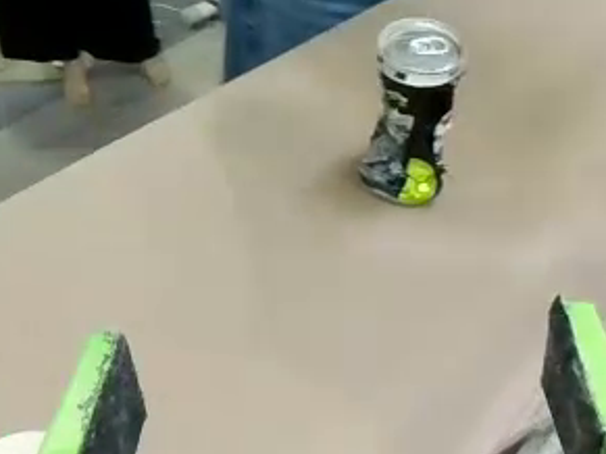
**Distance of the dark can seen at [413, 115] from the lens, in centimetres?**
46.7

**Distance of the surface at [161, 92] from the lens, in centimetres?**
194.1

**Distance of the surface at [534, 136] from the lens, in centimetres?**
59.4

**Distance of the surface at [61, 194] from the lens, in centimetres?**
51.7

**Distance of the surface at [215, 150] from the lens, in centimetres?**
55.8

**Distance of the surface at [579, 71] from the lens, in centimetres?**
65.8

